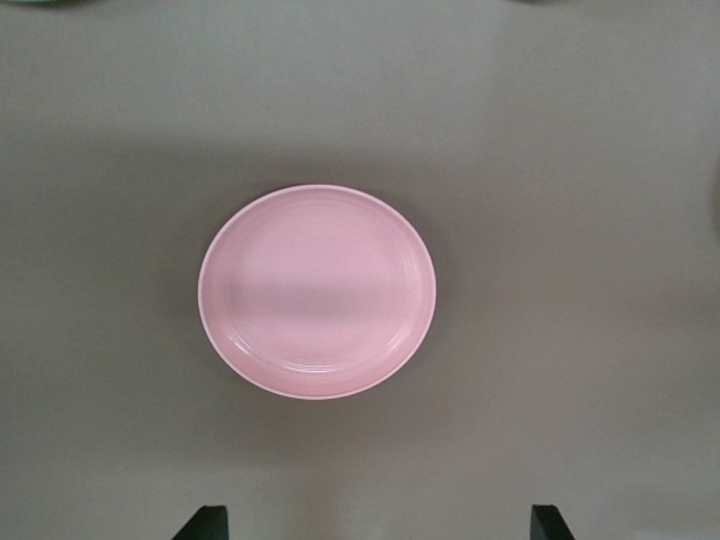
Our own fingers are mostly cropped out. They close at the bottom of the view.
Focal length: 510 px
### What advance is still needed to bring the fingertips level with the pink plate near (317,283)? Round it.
29 centimetres.

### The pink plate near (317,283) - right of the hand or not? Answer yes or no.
No.

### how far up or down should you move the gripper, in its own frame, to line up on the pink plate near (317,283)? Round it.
7 centimetres up.

